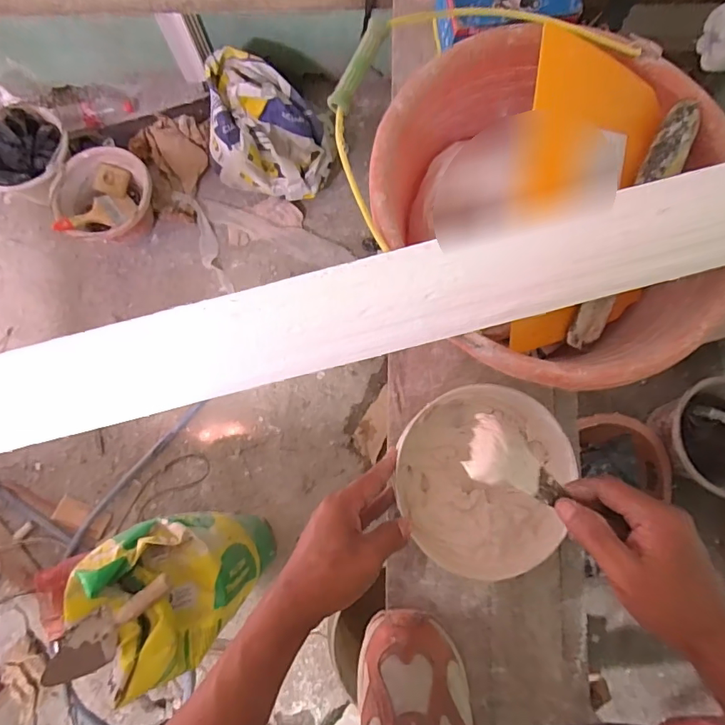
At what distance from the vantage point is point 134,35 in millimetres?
1348

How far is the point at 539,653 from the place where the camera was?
0.493m

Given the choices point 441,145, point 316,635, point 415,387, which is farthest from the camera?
point 316,635

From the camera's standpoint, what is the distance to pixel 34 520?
1.270 meters

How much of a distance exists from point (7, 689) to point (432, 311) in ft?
4.528

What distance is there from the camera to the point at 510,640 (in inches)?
19.53

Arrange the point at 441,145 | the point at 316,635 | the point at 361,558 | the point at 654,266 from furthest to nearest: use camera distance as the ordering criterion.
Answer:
the point at 316,635
the point at 441,145
the point at 361,558
the point at 654,266

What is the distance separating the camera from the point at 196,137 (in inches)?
54.43

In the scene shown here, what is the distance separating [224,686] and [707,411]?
124.9 centimetres

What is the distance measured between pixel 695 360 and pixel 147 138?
65.04 inches

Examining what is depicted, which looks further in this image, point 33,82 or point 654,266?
point 33,82

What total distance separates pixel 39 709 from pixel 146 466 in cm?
61.0

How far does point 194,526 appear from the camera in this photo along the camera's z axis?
1.020m

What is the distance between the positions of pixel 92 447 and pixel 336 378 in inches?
26.88

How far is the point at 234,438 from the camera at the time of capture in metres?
1.319

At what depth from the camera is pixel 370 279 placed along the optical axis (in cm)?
33.9

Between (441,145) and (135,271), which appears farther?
(135,271)

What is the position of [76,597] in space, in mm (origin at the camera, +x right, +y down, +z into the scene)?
(-519, 426, 870)

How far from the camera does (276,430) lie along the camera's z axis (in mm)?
1318

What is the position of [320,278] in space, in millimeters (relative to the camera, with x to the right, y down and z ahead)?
(-30, -60, 342)

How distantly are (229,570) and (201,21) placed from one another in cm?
134.1

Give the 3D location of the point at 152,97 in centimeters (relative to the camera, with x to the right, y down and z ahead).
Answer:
(-64.8, -81.7, 147.6)
